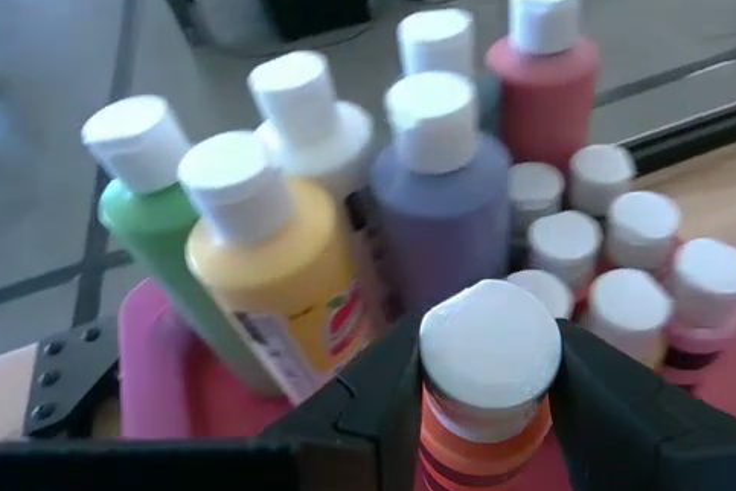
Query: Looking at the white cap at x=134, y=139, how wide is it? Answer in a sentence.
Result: From the image, the width of the white cap at x=134, y=139 is estimated at 3 centimetres.
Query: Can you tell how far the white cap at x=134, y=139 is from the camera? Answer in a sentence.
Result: The white cap at x=134, y=139 appears at a camera distance of 16 centimetres.
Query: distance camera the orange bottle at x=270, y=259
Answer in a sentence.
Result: From the lens, the orange bottle at x=270, y=259 is about 15 centimetres away.
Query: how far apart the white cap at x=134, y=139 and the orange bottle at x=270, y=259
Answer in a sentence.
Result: Taking depth into account, the white cap at x=134, y=139 and the orange bottle at x=270, y=259 are 6 centimetres apart.
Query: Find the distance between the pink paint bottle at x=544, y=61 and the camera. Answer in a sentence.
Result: From the look of it, the pink paint bottle at x=544, y=61 is 21 centimetres from the camera.
